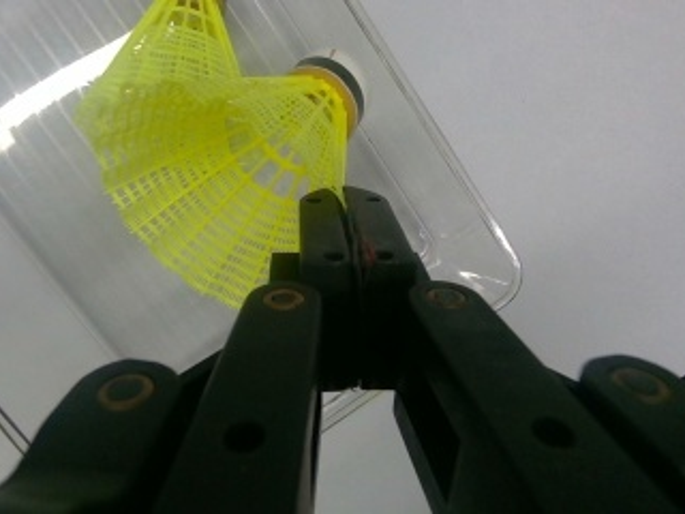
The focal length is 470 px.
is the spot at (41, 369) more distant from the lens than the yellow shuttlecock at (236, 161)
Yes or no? Yes
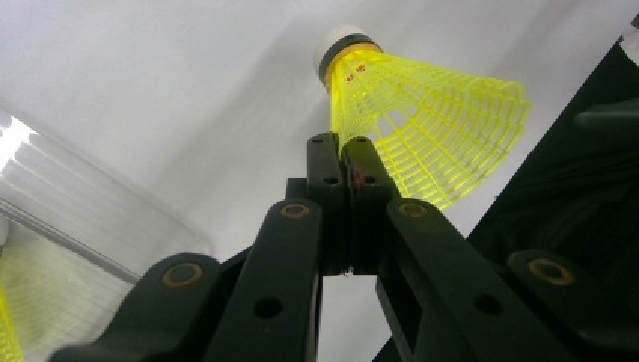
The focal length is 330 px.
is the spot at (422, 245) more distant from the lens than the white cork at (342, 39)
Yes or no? No
